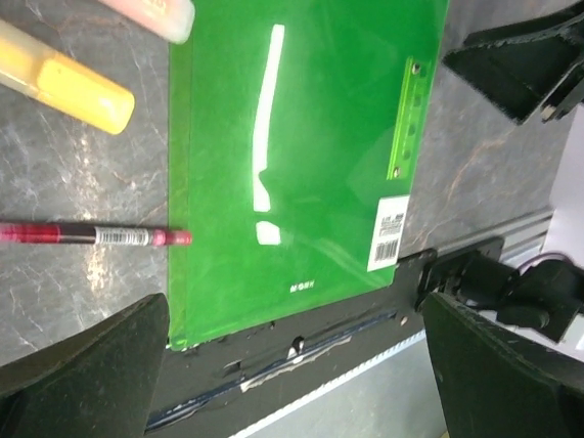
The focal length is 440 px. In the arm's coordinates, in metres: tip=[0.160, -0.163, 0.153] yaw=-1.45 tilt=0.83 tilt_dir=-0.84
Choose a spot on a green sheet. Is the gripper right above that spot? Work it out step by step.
Green sheet: at (299, 71)
Where the gripper would land: (123, 198)
Error right in the image ≈ 0.129 m
Error up in the image ≈ 0.060 m
Image right, in the arm's axes = (cos(yaw), sin(yaw)) = (cos(-1.45), sin(-1.45)) = (0.121, -0.993)
Image up, in the arm's axes = (-sin(yaw), cos(yaw)) = (0.993, 0.121)
Move = error right × image right + error up × image up = 0.129 × (0.121, -0.993) + 0.060 × (0.993, 0.121) = (0.075, -0.121) m
New position = tip + move = (0.160, -0.163) + (0.075, -0.121) = (0.235, -0.284) m
Length of the move = √(0.075² + (-0.121)²) = 0.142 m
Lined up (within 0.02 m)? 0.142 ≥ 0.02, so no
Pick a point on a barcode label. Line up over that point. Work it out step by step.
Barcode label: at (108, 235)
Where the gripper would land: (123, 198)
Error right in the image ≈ -0.014 m
Error up in the image ≈ -0.016 m
Image right, in the arm's axes = (cos(yaw), sin(yaw)) = (cos(-1.45), sin(-1.45)) = (0.121, -0.993)
Image up, in the arm's axes = (-sin(yaw), cos(yaw)) = (0.993, 0.121)
Move = error right × image right + error up × image up = -0.014 × (0.121, -0.993) + (-0.016) × (0.993, 0.121) = (-0.018, 0.012) m
New position = tip + move = (0.160, -0.163) + (-0.018, 0.012) = (0.142, -0.151) m
Length of the move = √((-0.018)² + 0.012²) = 0.022 m
Already lined up (within 0.02 m)? 0.022 ≥ 0.02, so no
